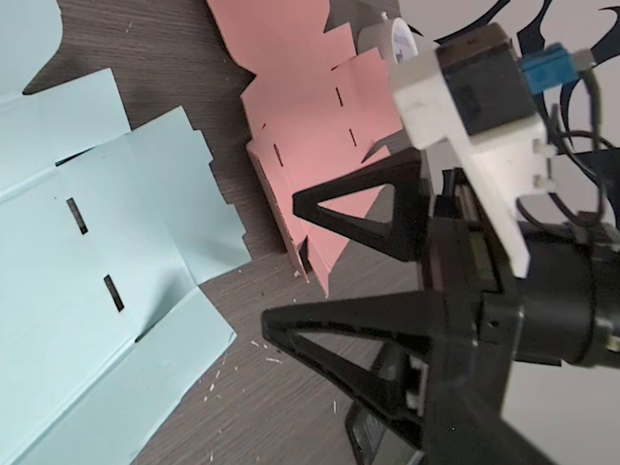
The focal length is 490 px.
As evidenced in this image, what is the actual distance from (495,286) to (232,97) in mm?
231

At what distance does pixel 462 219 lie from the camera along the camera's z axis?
258 millimetres

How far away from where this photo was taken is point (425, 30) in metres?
0.781

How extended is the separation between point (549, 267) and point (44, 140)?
24.3 cm

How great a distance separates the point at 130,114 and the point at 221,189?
3.72 inches

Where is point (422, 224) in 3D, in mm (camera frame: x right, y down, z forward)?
(60, -7, 309)

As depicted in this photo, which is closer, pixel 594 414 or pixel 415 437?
pixel 415 437

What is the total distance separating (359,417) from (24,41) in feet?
1.331

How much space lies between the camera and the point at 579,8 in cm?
69.5

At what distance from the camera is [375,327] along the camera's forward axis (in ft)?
0.733

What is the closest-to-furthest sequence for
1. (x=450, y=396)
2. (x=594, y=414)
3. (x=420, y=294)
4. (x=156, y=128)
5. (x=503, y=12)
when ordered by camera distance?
(x=450, y=396) → (x=420, y=294) → (x=156, y=128) → (x=503, y=12) → (x=594, y=414)

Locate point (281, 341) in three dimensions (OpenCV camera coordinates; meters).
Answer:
(-0.016, 0.047, 0.249)

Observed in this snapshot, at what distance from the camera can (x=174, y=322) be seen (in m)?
0.302

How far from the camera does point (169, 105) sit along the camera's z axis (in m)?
0.315

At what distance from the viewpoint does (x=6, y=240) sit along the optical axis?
215 millimetres

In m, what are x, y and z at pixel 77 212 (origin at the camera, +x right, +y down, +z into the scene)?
(-0.127, -0.009, 0.251)

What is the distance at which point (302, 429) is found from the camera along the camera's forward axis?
42.9 centimetres

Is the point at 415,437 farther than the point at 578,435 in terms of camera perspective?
No

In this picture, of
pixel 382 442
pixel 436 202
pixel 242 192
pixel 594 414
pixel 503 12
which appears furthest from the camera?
pixel 594 414

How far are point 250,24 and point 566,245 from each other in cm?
26.6

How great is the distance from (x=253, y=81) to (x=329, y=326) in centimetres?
21.9

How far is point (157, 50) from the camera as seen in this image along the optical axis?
12.07 inches

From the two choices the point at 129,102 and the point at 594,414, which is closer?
the point at 129,102
